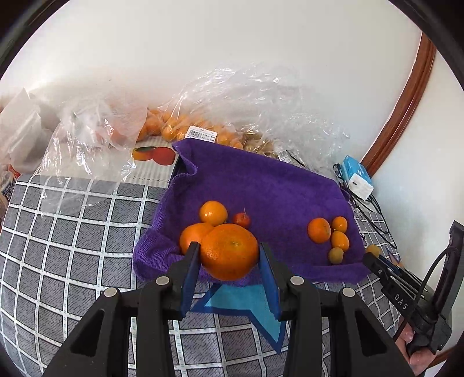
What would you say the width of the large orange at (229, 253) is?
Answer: 1.5 inches
